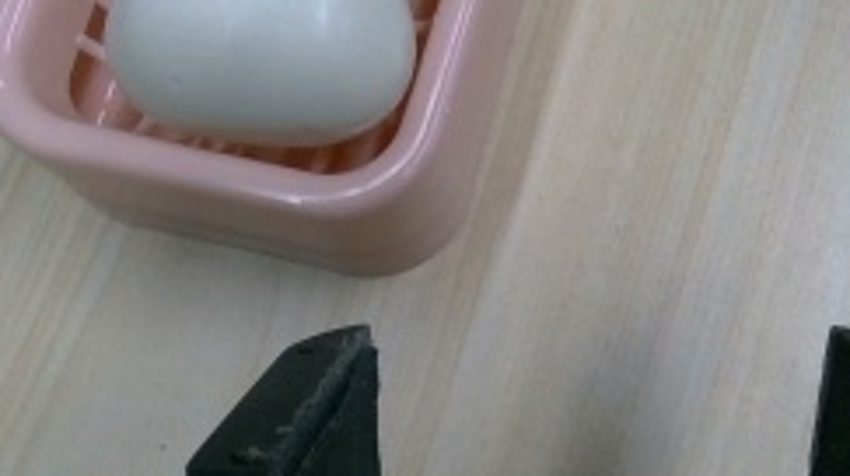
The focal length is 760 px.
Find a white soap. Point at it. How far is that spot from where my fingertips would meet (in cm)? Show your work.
Where the fingertips would meet: at (596, 383), depth ≈ 11.4 cm
White soap: at (264, 19), depth ≈ 11.7 cm
Ahead = object depth - fingertip depth = 11.7 - 11.4 = 0.3 cm
Right of the fingertips ≈ -5.1 cm
Down from the fingertips ≈ -5.6 cm
Total distance = √(ahead² + right² + down²) = √(0.3² + (-5.1)² + (-5.6)²) = 7.6 cm
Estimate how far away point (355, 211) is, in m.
0.127
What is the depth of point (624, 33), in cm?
16.8
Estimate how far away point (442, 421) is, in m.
0.152
